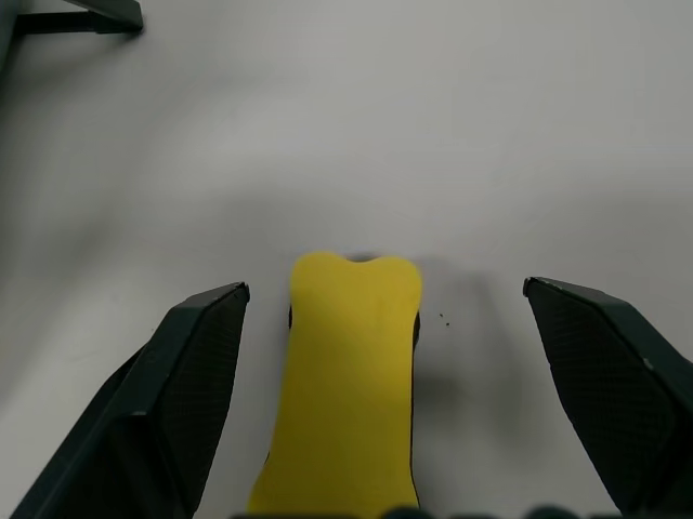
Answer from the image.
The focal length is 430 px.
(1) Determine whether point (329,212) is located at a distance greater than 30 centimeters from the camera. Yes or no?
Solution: no
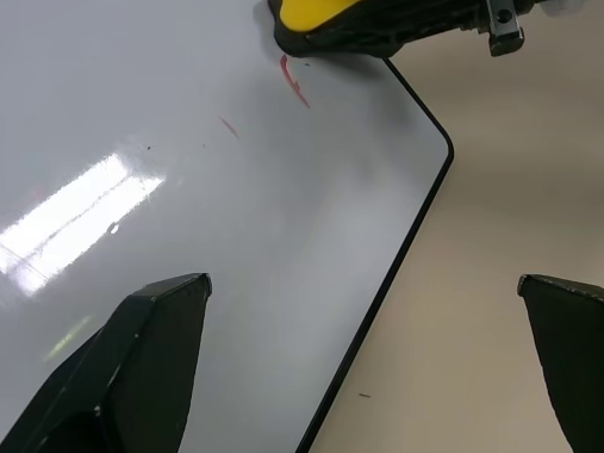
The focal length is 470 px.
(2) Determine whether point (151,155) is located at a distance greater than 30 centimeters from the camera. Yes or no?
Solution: no
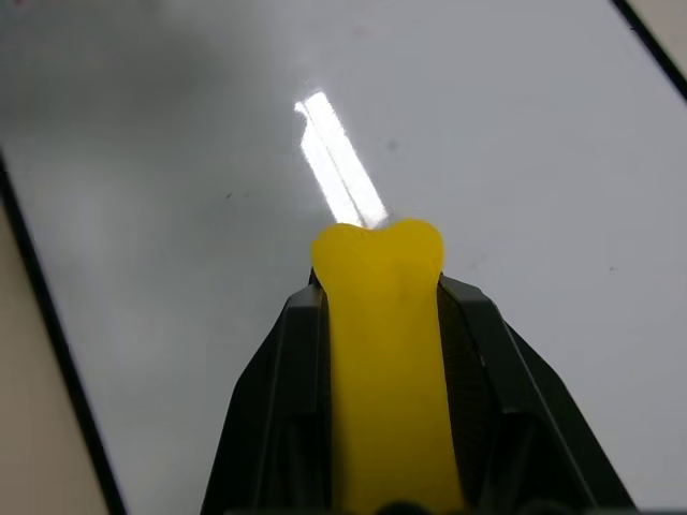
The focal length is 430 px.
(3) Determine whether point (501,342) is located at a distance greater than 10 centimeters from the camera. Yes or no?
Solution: no
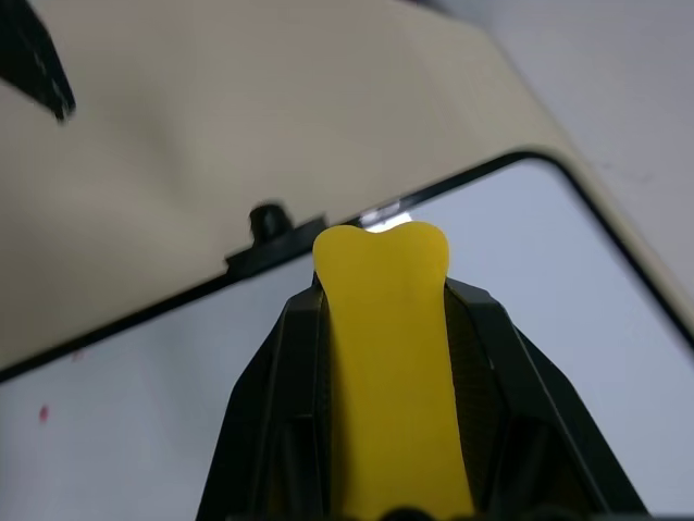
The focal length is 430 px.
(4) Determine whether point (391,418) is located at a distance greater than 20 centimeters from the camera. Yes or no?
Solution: no
